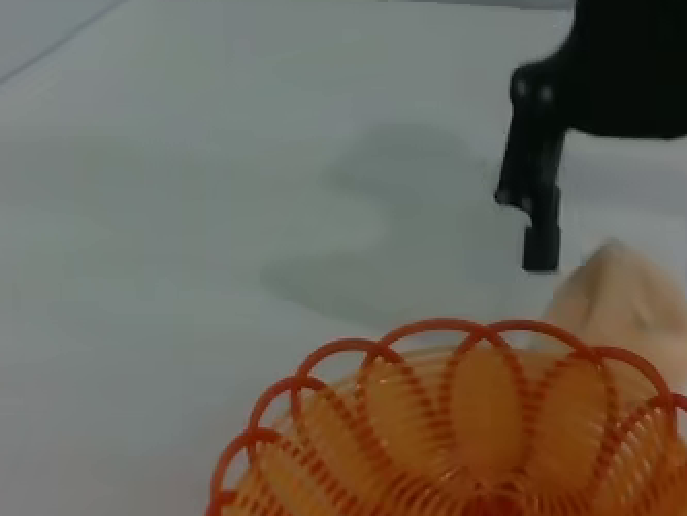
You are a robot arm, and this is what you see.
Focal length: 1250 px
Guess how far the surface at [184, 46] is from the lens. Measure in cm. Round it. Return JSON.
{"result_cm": 85}
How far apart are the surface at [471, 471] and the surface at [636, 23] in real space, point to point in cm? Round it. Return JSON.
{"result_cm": 16}
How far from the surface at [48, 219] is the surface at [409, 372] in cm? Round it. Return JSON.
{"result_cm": 25}
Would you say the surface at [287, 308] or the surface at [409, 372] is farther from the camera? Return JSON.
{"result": "surface at [287, 308]"}
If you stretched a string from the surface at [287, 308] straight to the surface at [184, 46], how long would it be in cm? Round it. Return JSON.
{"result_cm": 36}
